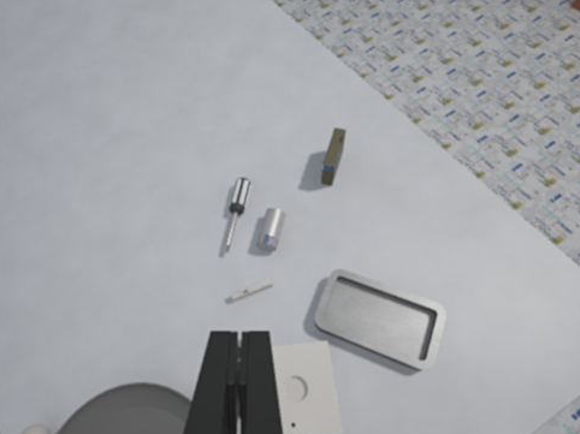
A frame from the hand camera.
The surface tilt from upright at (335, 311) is 90°.
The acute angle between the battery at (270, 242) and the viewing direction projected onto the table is 18°.
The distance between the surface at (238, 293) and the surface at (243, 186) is 14.4 cm.
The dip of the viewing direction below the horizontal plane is 63°.
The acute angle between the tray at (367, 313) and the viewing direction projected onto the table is 64°.
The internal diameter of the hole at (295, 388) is 2.5 cm.
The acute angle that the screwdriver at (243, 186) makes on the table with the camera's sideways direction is 80°.
